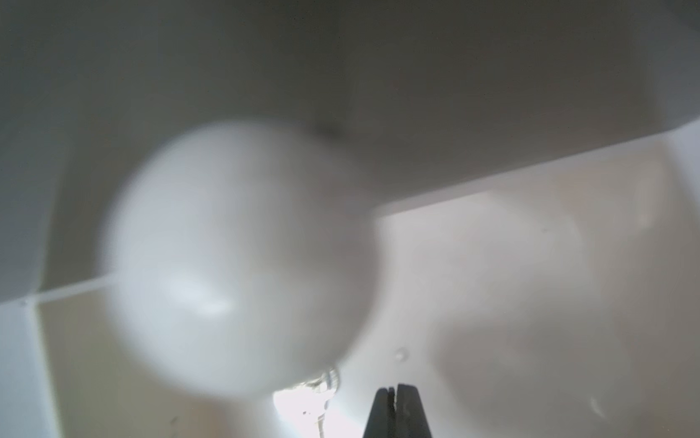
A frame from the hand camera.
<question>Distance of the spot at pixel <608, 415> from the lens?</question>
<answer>about 0.145 m</answer>
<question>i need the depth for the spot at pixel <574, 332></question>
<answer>about 0.152 m</answer>
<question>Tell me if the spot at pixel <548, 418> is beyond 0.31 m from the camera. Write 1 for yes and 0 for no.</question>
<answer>0</answer>
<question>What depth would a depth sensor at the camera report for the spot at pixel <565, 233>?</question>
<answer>about 0.157 m</answer>
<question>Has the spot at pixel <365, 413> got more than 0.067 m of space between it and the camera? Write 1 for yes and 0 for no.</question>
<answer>1</answer>
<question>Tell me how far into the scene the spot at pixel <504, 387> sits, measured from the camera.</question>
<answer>about 0.156 m</answer>
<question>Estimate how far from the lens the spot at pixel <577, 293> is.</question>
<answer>about 0.154 m</answer>
